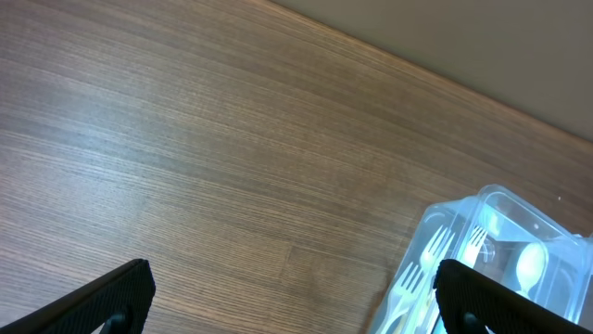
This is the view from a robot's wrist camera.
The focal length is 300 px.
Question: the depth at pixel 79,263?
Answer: 12 in or so.

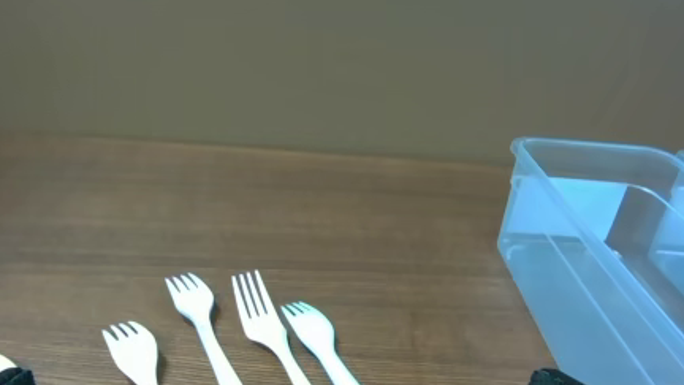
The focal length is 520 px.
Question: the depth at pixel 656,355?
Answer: 10 in or so.

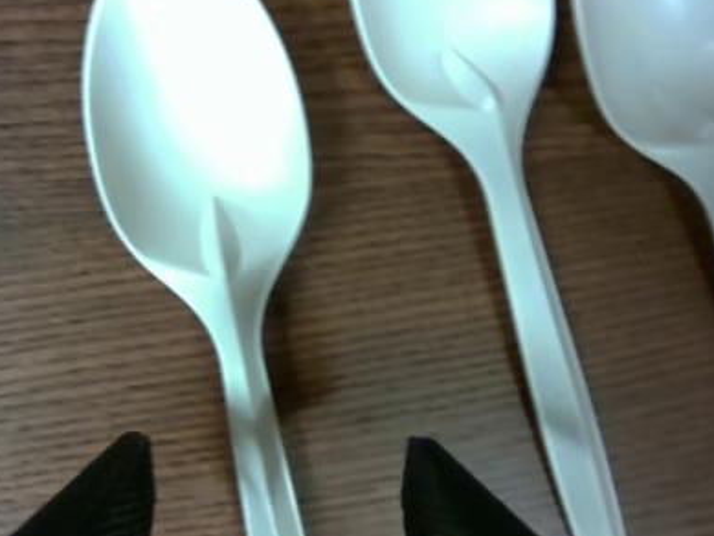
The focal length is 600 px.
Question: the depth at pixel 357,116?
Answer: 5 in or so.

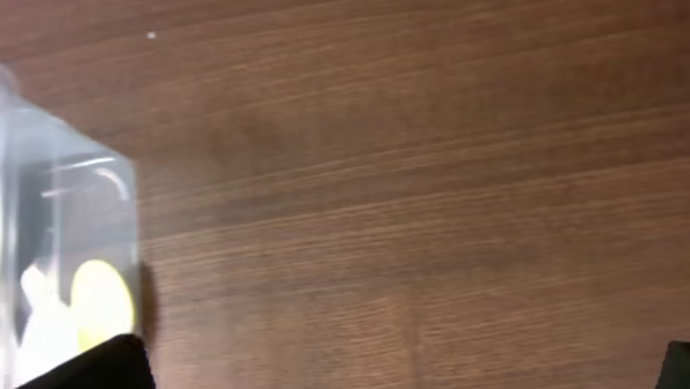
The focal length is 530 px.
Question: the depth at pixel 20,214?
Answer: 13 in or so.

